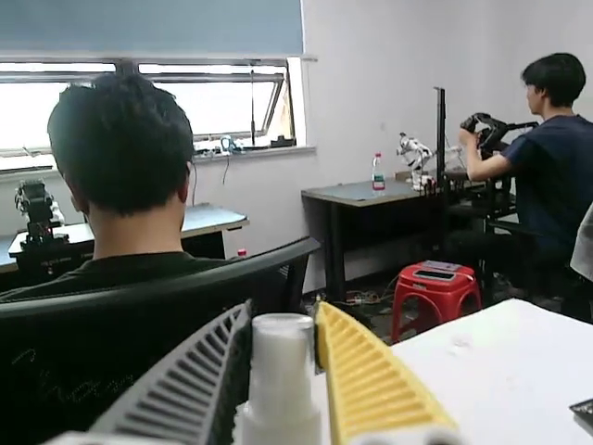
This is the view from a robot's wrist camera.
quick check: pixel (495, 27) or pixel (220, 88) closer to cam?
pixel (220, 88)

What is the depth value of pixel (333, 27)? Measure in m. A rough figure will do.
2.1 m

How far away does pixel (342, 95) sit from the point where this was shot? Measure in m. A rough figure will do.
2.3 m

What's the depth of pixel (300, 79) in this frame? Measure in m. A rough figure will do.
2.1 m

